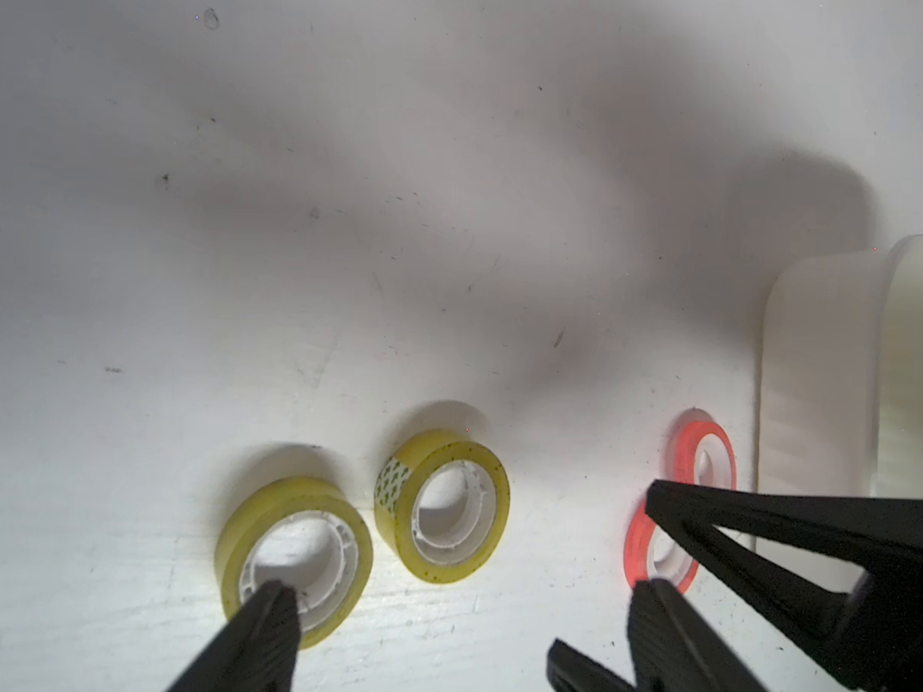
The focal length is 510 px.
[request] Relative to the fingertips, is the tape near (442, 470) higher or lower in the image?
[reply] Higher
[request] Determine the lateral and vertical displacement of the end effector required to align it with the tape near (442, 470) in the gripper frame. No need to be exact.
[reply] Left 1 cm, down 4 cm
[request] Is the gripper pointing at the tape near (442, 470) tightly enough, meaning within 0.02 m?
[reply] No
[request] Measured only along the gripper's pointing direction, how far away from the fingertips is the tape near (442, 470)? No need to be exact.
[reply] 8 cm
